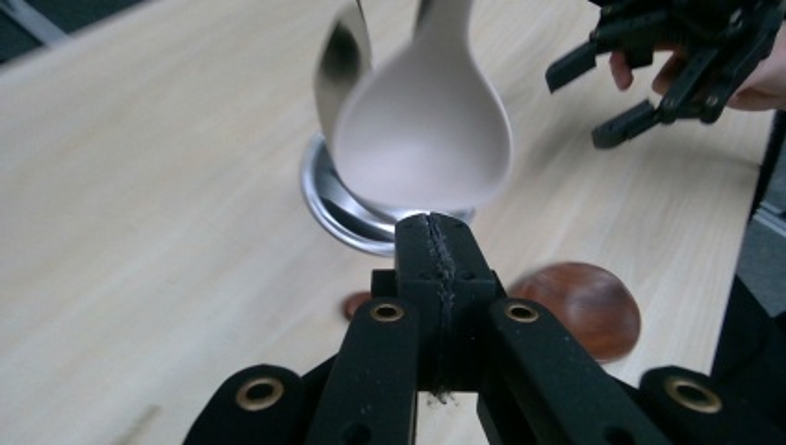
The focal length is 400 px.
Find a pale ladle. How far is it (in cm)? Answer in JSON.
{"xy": [421, 134], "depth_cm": 20.5}
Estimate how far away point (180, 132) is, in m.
0.335
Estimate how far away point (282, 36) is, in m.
0.413
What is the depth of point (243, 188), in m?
0.316
